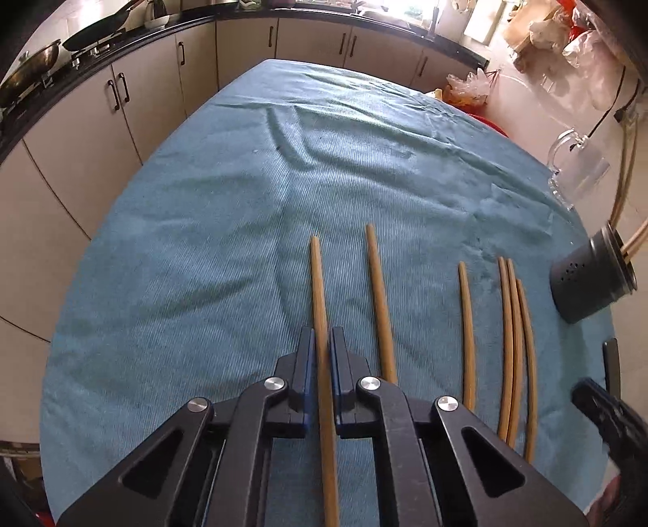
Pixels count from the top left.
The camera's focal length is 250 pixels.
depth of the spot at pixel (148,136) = 29.3 inches
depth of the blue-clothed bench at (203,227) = 5.8 inches
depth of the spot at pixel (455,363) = 5.3 inches
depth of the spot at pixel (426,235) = 7.0 inches
